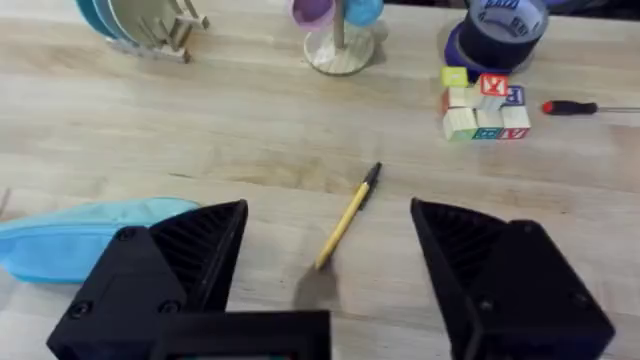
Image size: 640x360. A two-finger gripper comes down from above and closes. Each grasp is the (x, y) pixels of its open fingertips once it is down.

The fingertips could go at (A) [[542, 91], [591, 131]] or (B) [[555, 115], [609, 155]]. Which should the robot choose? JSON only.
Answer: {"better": "A", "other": "finger_hits_object"}

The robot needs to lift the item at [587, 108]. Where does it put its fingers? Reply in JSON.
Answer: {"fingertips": [[534, 111], [603, 109]]}

